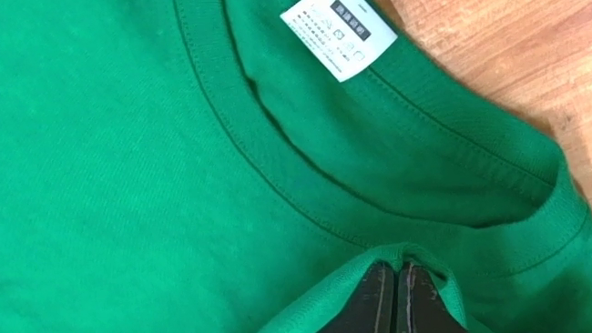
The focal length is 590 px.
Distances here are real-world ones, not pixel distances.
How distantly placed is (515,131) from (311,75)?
0.248 feet

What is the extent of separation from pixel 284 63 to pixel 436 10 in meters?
0.058

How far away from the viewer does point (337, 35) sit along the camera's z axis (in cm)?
20.6

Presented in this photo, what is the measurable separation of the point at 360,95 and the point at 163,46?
0.078 metres

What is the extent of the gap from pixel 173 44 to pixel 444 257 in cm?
13.0

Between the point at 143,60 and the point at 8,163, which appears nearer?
the point at 143,60

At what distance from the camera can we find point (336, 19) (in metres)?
0.204

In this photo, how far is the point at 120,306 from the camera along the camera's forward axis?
30.6 cm

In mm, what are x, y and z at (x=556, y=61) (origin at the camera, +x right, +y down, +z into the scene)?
(86, -35, 186)

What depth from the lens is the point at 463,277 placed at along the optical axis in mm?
212

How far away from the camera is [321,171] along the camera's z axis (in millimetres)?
235

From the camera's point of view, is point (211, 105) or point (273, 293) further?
point (273, 293)

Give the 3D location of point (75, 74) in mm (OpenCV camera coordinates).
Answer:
(-86, -36, 255)

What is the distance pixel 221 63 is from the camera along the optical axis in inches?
9.04

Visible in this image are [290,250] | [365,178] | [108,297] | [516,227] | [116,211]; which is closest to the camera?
[516,227]

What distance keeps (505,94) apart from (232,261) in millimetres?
140

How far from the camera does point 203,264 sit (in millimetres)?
275

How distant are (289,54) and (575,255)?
0.126 m

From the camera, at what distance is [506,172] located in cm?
20.3

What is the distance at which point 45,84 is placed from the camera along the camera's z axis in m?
0.263

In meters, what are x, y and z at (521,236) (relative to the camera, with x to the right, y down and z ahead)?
(0.080, 0.024, 0.197)

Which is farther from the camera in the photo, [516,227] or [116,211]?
[116,211]

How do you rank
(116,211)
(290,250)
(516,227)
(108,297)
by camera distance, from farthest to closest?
(108,297) > (116,211) > (290,250) > (516,227)
